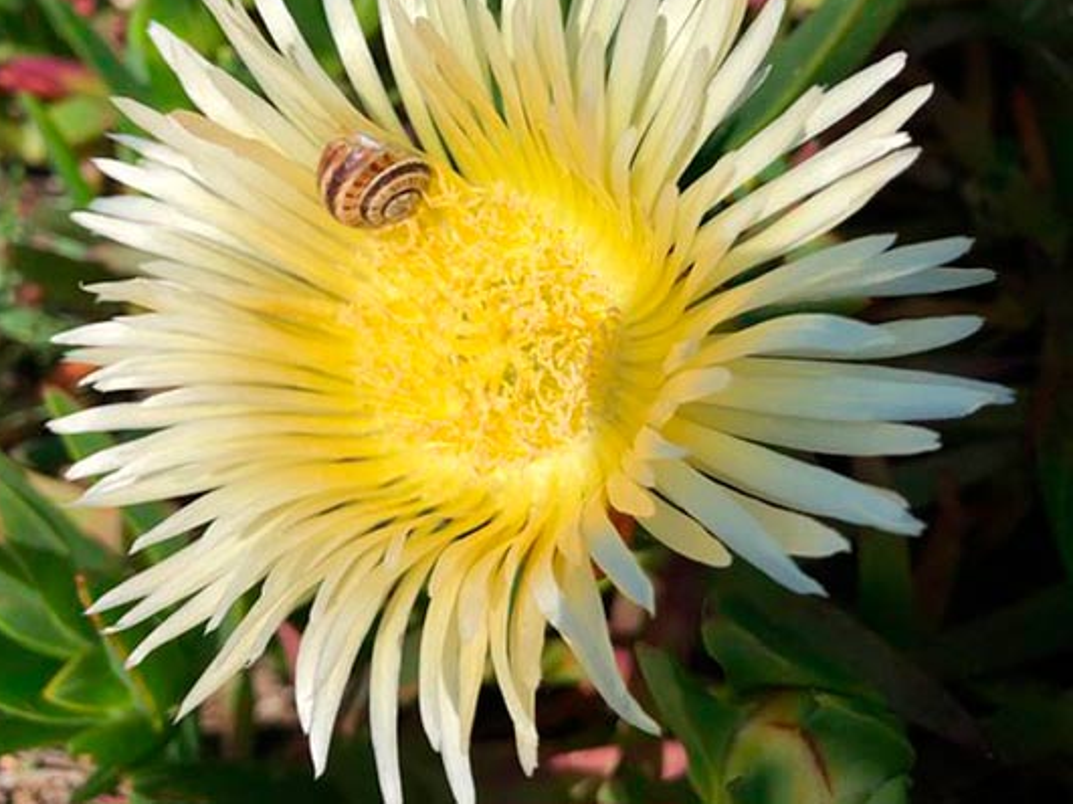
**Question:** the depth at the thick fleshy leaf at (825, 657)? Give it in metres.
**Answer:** about 0.244 metres

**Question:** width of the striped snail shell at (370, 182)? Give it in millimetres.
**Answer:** about 11 millimetres

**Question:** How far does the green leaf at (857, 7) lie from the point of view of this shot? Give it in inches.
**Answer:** about 9.7 inches

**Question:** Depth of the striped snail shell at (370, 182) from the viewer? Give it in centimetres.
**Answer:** about 24.8 centimetres

